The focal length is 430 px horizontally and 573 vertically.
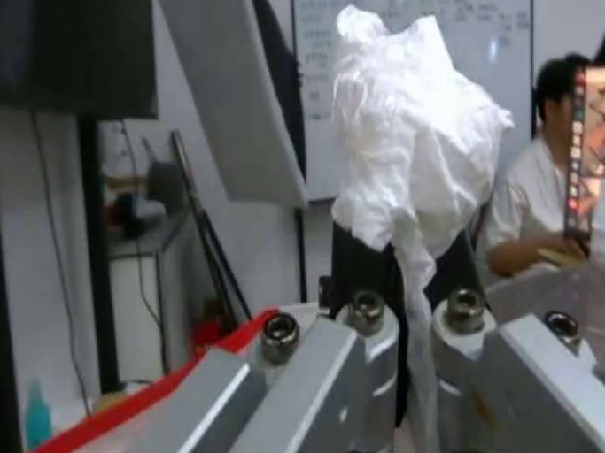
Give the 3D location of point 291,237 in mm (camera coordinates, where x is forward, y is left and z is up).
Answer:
(2847, 61, -52)

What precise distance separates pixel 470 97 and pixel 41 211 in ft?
3.793

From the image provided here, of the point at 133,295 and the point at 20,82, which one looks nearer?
the point at 20,82

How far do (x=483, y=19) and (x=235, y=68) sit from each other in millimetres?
1876

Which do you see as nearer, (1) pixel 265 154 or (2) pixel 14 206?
(2) pixel 14 206

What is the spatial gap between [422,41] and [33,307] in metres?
1.129

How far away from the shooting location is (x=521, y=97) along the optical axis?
269.0cm

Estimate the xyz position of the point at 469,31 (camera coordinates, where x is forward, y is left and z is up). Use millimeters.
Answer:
(2600, -1070, 943)

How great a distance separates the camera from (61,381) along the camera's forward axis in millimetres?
1163

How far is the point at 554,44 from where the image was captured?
269.7 cm

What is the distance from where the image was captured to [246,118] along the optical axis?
1.575 meters

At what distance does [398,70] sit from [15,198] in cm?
105.6

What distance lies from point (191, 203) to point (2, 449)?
177.7cm

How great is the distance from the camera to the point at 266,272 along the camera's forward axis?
2875mm

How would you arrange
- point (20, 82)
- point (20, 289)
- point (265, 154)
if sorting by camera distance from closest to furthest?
point (20, 82)
point (20, 289)
point (265, 154)

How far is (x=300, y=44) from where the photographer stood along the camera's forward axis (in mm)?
2492

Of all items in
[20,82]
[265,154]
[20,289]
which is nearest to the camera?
[20,82]

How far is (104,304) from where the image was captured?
4.294ft

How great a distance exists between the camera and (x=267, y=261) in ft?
9.395

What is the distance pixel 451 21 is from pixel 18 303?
2.477m

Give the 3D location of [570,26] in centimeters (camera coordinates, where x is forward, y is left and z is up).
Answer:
(268.7, -183.7, 102.9)

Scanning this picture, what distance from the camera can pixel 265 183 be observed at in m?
1.701

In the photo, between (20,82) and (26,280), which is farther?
(26,280)
